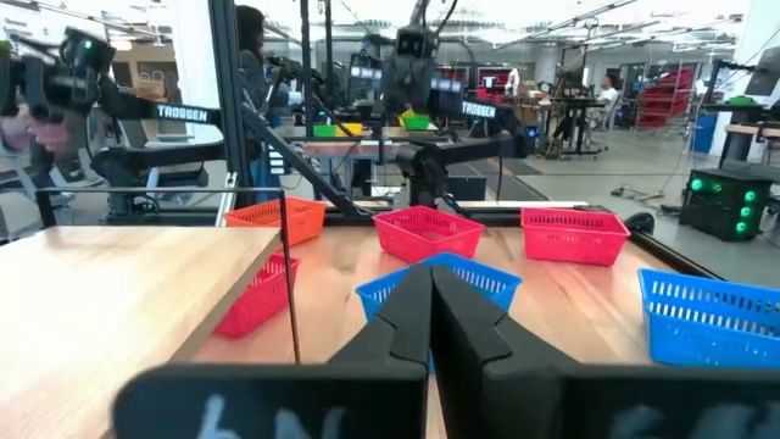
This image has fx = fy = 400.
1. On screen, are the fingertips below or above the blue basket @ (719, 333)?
Above.
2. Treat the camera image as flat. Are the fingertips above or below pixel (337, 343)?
Above.
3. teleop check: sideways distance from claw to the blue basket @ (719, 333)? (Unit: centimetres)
Right by 28.5 centimetres.
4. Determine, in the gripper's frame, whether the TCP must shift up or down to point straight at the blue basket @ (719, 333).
Down.
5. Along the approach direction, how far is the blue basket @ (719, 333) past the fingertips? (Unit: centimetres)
About 19.9 centimetres.
